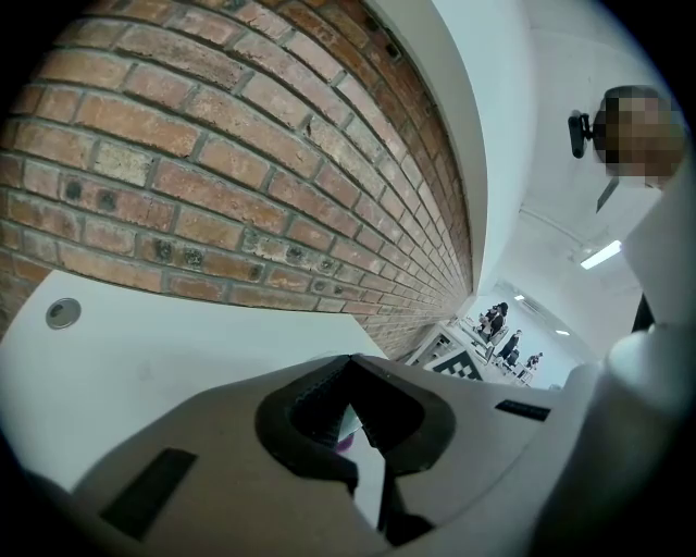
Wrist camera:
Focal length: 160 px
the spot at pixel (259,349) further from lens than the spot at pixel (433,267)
no
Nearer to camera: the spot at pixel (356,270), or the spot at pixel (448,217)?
spot at pixel (356,270)
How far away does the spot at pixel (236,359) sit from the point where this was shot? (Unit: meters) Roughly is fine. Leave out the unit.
0.24
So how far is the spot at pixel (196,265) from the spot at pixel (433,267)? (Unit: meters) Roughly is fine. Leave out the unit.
1.00
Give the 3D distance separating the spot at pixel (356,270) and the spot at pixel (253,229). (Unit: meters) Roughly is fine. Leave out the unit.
0.31
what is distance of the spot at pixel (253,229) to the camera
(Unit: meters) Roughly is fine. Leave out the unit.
0.27
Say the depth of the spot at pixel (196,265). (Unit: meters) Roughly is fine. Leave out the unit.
0.24
